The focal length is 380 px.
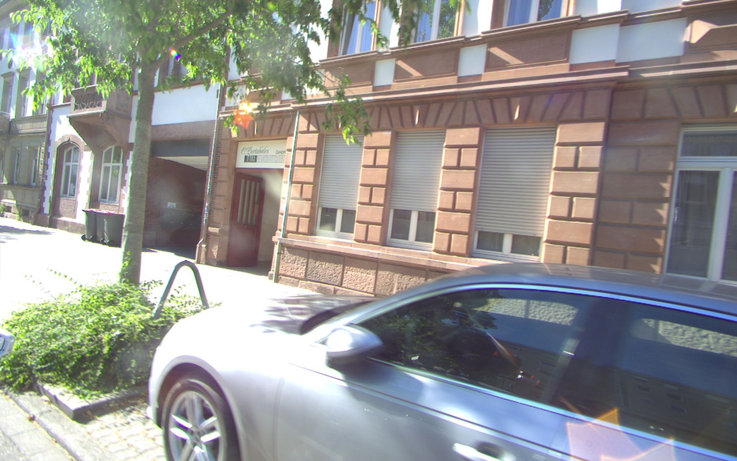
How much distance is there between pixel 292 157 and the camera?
922cm

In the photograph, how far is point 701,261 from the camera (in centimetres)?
555

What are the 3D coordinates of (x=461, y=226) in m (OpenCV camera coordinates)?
(1.65, -0.25, 6.86)

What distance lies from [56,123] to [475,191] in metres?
18.9

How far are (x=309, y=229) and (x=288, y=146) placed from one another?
6.96 feet

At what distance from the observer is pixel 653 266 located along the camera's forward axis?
216 inches

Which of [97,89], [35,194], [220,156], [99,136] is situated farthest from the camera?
[35,194]

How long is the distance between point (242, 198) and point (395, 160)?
213 inches

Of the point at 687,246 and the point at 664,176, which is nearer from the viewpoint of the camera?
the point at 664,176

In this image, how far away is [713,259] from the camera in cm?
535

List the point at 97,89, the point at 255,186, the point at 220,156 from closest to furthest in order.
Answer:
the point at 97,89 → the point at 220,156 → the point at 255,186

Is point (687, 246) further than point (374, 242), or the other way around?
point (374, 242)

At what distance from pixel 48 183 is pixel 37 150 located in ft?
9.04

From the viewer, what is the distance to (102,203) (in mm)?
14707

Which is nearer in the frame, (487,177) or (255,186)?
(487,177)

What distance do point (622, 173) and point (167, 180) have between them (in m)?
13.6

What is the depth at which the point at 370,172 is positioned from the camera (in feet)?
25.9

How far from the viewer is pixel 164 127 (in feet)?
39.8

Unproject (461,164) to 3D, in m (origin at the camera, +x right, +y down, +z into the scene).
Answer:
(1.66, -1.34, 6.91)

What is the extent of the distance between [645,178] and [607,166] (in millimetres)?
531

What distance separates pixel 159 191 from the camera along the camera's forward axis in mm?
13393

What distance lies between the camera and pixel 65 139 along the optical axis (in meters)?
16.1

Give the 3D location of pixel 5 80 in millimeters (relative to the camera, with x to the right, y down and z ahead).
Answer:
(-19591, -8313, 20360)
